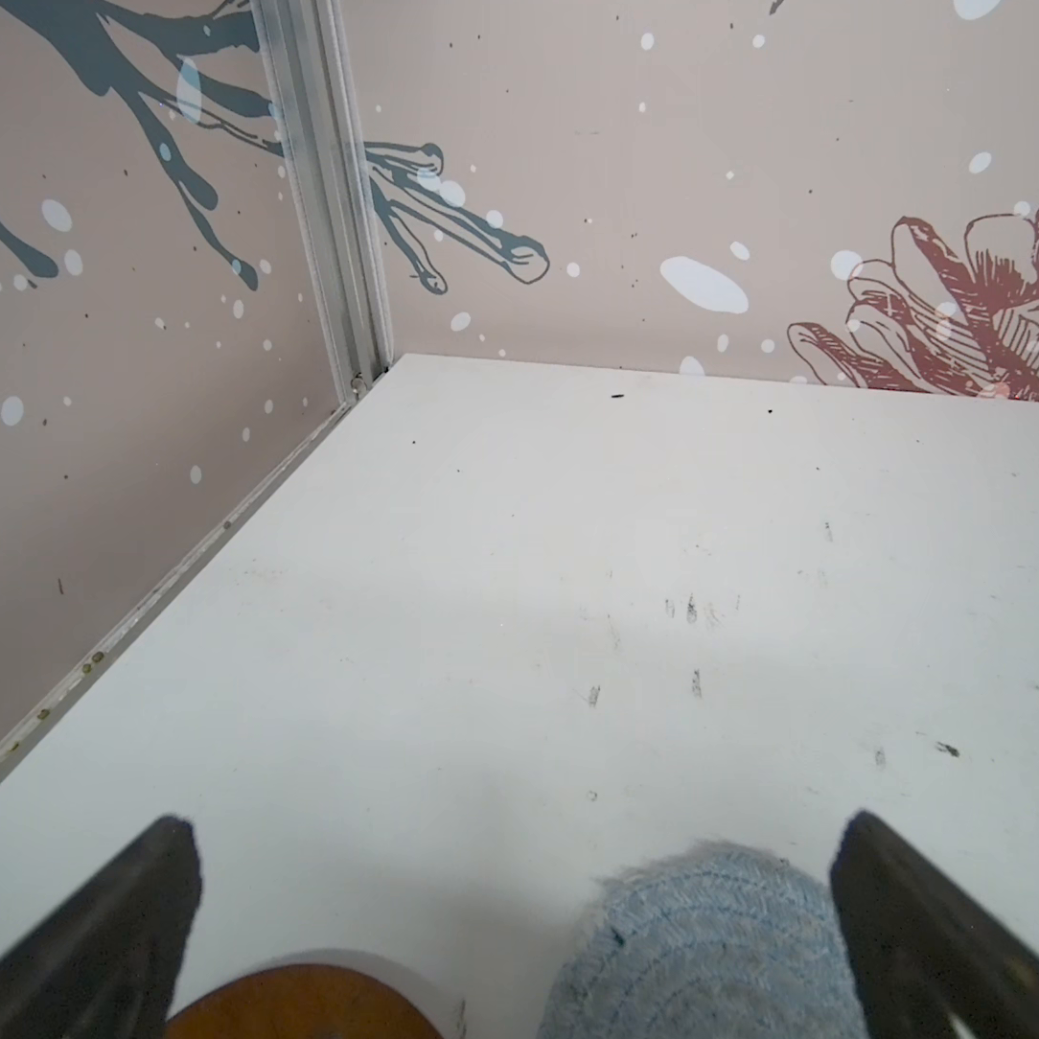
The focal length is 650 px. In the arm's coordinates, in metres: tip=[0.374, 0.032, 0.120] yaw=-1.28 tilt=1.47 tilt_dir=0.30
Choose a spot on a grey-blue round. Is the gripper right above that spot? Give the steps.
Grey-blue round: at (698, 958)
Going straight down, the gripper lands: below the picture
Gap right in the picture ≈ 0.048 m
Gap up in the picture ≈ 0.031 m
Picture right, in the arm's axes = (cos(yaw), sin(yaw)) = (cos(-1.28), sin(-1.28)) = (0.287, -0.958)
Picture up, in the arm's axes = (-sin(yaw), cos(yaw)) = (0.958, 0.287)
Move = gap right × picture right + gap up × picture up = 0.048 × (0.287, -0.958) + 0.031 × (0.958, 0.287) = (0.043, -0.037) m
Goal = tip + move = (0.374, 0.032) + (0.043, -0.037) = (0.417, -0.005) m
Distance to move = √(0.043² + (-0.037)²) = 0.057 m
Lined up (within 0.02 m)? 0.057 ≥ 0.02, so no
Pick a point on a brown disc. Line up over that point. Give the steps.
Brown disc: at (305, 1012)
Going straight down, the gripper lands: below the picture
Gap right in the picture ≈ -0.056 m
Gap up in the picture ≈ 0.020 m
Picture right, in the arm's axes = (cos(yaw), sin(yaw)) = (cos(-1.28), sin(-1.28)) = (0.287, -0.958)
Picture up, in the arm's axes = (-sin(yaw), cos(yaw)) = (0.958, 0.287)
Move = gap right × picture right + gap up × picture up = -0.056 × (0.287, -0.958) + 0.020 × (0.958, 0.287) = (0.003, 0.059) m
Goal = tip + move = (0.374, 0.032) + (0.003, 0.059) = (0.377, 0.091) m
Distance to move = √(0.003² + 0.059²) = 0.059 m
Lined up before moving (within 0.02 m)? 0.059 ≥ 0.02, so no
